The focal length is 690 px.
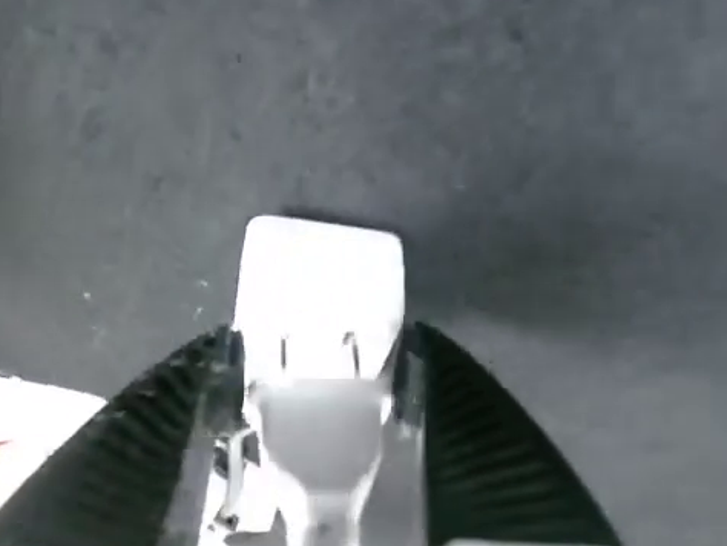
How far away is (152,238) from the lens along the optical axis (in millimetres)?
154

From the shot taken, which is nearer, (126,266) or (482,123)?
(482,123)

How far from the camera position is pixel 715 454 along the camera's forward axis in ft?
0.546

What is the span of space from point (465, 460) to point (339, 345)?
39 millimetres

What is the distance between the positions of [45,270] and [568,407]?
0.134 m

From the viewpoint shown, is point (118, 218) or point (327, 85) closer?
point (327, 85)

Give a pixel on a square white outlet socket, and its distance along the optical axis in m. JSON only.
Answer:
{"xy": [322, 275], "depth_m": 0.130}

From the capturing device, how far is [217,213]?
0.464ft

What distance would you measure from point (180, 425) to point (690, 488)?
0.137 metres

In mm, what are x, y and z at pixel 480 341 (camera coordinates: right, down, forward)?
(25, 15, 154)

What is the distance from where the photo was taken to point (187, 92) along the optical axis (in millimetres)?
118

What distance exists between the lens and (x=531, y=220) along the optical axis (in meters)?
0.123

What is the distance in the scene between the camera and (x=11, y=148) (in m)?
0.140

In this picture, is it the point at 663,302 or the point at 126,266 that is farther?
the point at 126,266

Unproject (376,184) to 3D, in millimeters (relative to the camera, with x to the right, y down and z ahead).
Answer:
(2, -16, 125)

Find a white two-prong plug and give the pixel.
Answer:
(319, 436)

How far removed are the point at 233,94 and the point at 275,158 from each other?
1.5 cm

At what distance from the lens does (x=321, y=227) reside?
0.428ft

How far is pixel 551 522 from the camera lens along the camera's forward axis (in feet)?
0.287
